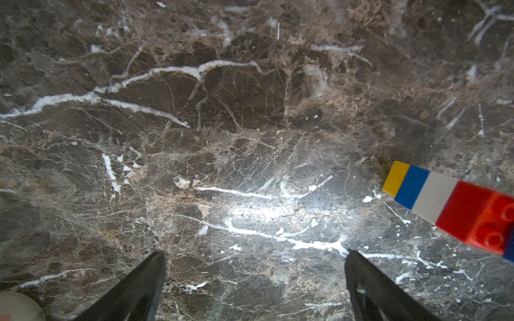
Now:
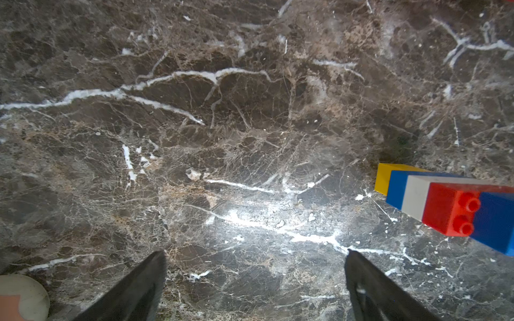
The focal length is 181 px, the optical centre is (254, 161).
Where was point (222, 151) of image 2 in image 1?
[211, 155]
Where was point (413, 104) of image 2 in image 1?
[429, 91]
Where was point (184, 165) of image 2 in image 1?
[171, 173]
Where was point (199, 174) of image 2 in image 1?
[188, 182]
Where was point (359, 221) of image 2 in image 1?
[368, 225]
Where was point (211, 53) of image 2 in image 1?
[192, 44]
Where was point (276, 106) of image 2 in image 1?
[270, 102]
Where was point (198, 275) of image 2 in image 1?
[195, 286]
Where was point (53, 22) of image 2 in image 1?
[10, 20]
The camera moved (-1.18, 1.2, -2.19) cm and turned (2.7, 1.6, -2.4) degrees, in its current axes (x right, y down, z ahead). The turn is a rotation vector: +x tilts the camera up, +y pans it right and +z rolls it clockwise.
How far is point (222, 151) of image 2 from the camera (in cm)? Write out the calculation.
Same point in image 1: (211, 155)
Lens distortion: small
With the camera's turn undone = (211, 155) rotated by (-2.7, -1.6, 2.4) degrees = (206, 162)
Parallax in x = 206 − 222 = -16 px
Pixels from centre = 206 − 254 = -48 px
Depth = (focal length × move right − pixels from centre × move ahead) ÷ parallax = (181 × (-1.18) − (-48) × (-2.19)) ÷ (-16) = (-213.58 − 105.12) ÷ (-16) = -318.7 ÷ (-16) = 19.9 cm
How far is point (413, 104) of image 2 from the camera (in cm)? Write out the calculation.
Same point in image 1: (429, 91)
Lens distortion: small
With the camera's turn undone = (429, 91) rotated by (-2.7, -1.6, 2.4) degrees = (419, 109)
Parallax in x = 419 − 413 = 6 px, too small to triangulate
Estimated depth ≈ 20.6 cm
